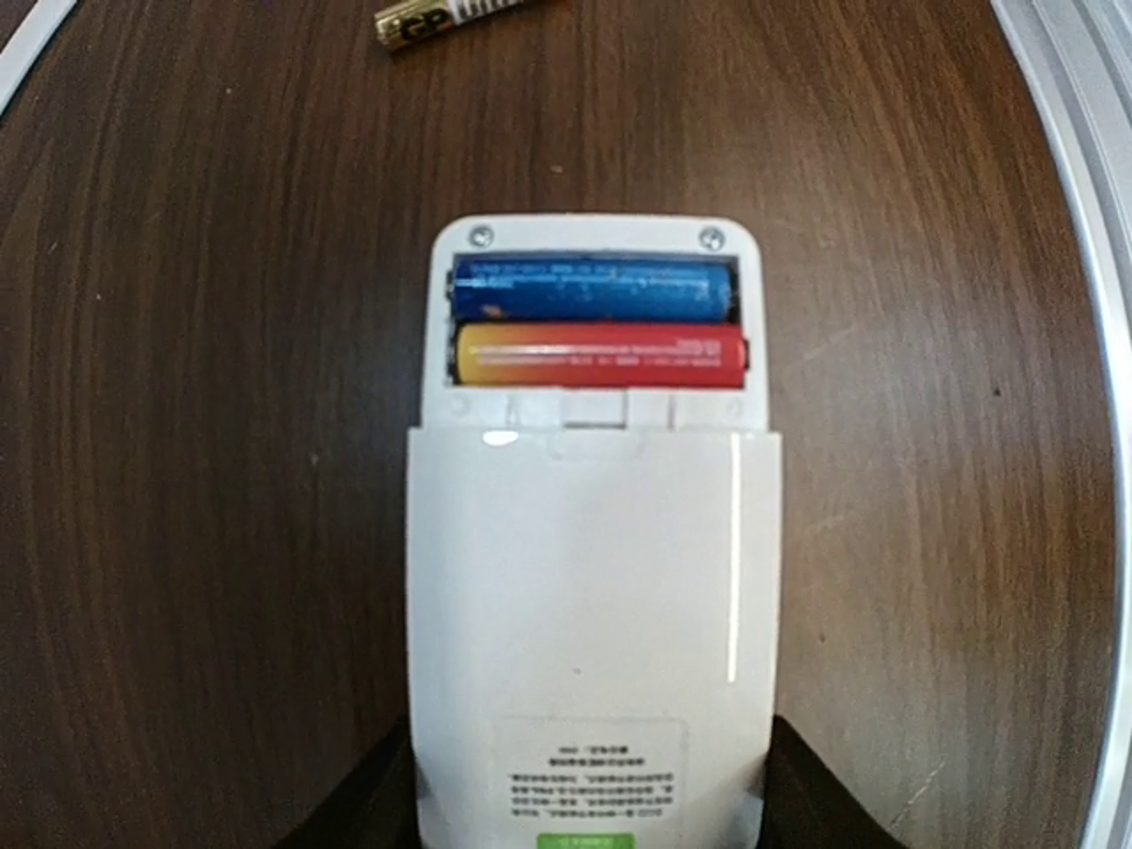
the blue battery located at [540, 287] overall length: 0.041 m.
max dimension of the red battery located at [497, 354]: 0.040 m.
d(the blue battery located at [540, 287], the red battery located at [497, 354]): 0.012 m.
the red battery located at [497, 354] distance from viewpoint: 0.081 m.
